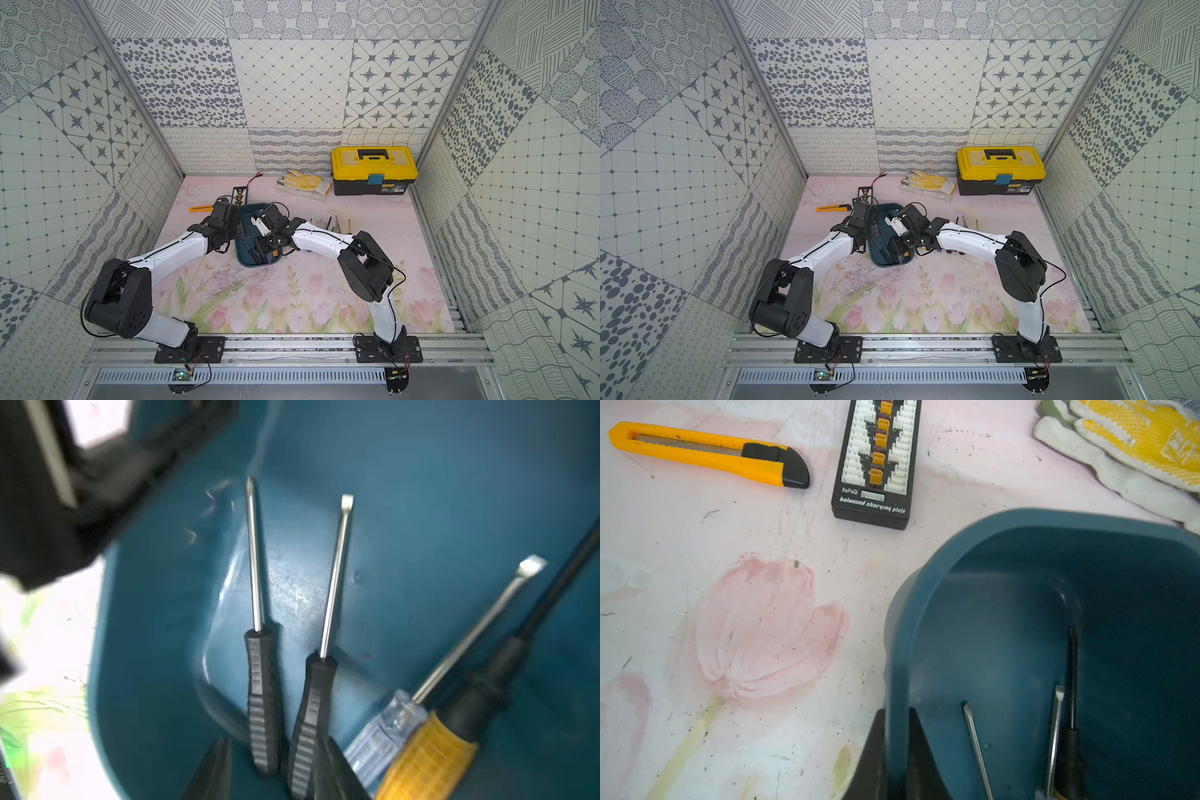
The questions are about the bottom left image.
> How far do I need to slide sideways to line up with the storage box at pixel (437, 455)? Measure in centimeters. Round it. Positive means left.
-7
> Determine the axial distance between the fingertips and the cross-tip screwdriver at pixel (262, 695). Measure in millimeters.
42
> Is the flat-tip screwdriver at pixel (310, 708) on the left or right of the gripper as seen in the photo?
right
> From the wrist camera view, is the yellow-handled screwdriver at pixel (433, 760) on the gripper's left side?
No
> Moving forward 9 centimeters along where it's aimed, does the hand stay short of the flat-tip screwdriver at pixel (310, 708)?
No
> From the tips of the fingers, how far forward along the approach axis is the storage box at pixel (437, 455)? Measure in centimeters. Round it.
6
